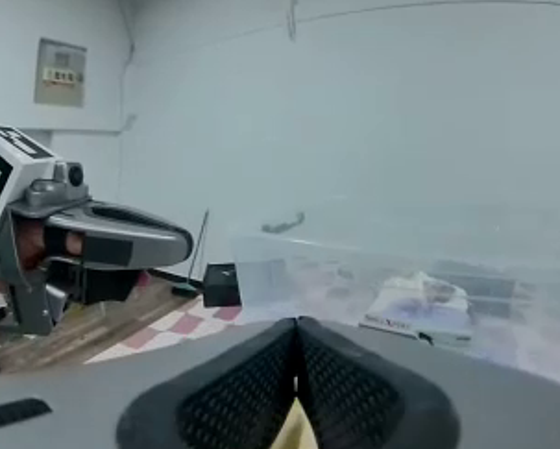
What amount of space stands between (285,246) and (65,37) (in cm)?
274.7

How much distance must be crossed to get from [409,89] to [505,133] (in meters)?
0.627

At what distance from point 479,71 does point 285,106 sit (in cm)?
124.8

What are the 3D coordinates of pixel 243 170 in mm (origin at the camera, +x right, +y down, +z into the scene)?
(-275, -389, 2017)

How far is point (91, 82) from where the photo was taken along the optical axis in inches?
80.80

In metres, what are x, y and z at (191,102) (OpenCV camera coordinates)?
(-0.737, -0.973, 2.088)

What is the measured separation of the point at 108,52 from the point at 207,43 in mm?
1069

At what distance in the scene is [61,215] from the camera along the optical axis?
0.591 feet

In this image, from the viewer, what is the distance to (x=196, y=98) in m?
2.058

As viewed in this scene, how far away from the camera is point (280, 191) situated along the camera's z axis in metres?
1.934

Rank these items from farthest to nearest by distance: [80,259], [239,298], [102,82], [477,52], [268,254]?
[102,82], [477,52], [239,298], [268,254], [80,259]

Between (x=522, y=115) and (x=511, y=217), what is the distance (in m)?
1.175

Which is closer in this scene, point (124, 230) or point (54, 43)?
point (124, 230)

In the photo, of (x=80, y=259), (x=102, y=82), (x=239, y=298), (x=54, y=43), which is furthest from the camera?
(x=102, y=82)

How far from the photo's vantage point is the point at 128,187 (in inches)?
101.51

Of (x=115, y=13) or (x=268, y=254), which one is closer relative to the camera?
(x=268, y=254)

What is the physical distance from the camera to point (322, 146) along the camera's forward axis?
5.692ft

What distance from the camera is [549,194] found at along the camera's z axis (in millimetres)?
1210

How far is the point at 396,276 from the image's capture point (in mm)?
327

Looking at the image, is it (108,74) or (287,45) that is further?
(108,74)

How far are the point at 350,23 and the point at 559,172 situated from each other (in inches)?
62.48

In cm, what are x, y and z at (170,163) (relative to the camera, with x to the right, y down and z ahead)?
(-94.4, -50.6, 229.3)

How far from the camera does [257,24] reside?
5.620 ft
